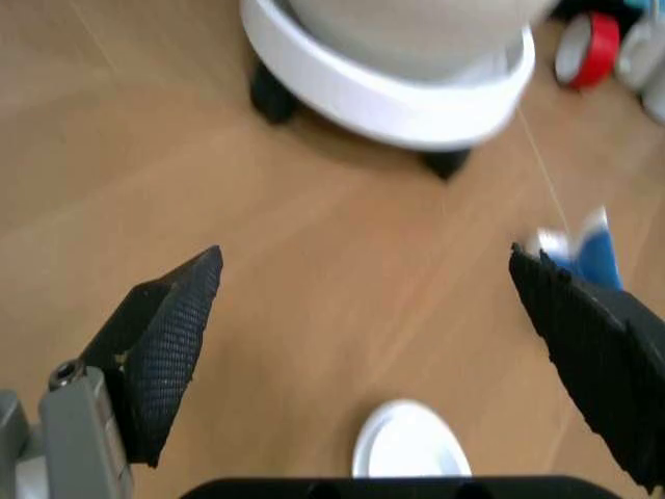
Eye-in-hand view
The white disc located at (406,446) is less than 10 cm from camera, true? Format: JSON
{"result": false}
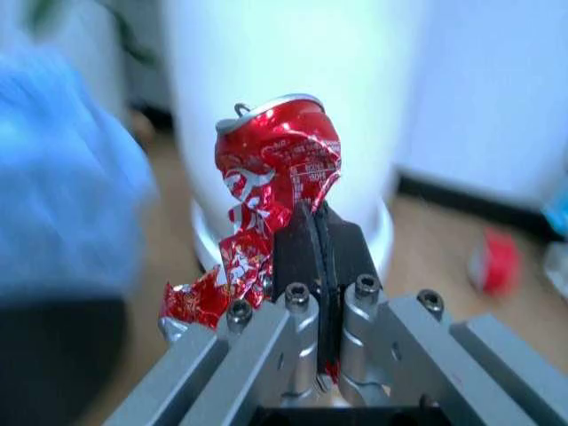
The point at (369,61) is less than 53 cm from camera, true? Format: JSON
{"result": true}
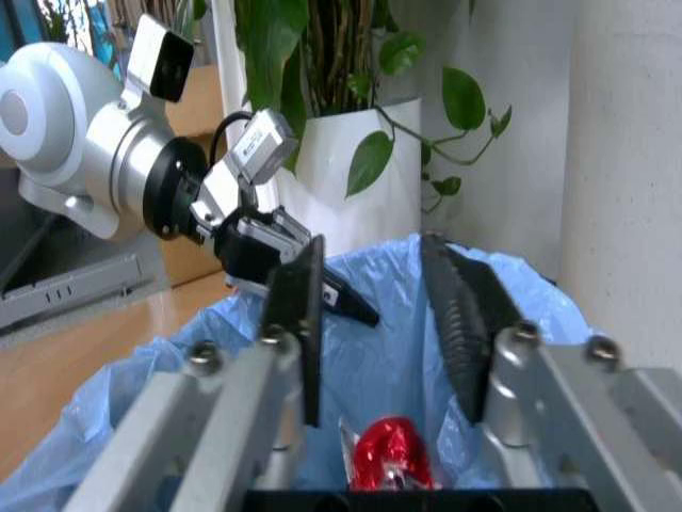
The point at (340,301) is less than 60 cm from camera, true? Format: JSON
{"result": true}
